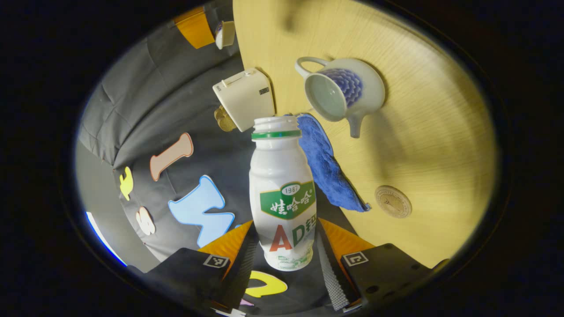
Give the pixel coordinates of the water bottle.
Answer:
(283, 193)

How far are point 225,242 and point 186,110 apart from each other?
0.688m

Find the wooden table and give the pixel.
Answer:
(432, 132)

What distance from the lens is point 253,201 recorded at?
0.099 metres

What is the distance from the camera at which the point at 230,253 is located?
0.239 ft

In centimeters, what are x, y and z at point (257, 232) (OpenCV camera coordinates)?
(-2.3, 7.8, 11.4)

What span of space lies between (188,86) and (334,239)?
2.639 feet

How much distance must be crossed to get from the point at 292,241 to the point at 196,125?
623 mm

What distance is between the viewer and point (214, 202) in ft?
1.478

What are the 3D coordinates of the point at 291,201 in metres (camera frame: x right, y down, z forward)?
(0.007, 0.032, 0.090)

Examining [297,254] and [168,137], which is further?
[168,137]

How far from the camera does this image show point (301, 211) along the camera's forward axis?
96 mm

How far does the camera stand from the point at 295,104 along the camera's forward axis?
358 millimetres

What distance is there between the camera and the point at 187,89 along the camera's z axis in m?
0.490

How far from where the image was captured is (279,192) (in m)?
0.088

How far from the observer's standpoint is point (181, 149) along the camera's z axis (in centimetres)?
49.3

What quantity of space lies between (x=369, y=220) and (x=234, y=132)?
605 millimetres

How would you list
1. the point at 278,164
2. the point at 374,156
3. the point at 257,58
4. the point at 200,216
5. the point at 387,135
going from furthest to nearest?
the point at 200,216 > the point at 257,58 > the point at 374,156 > the point at 387,135 > the point at 278,164
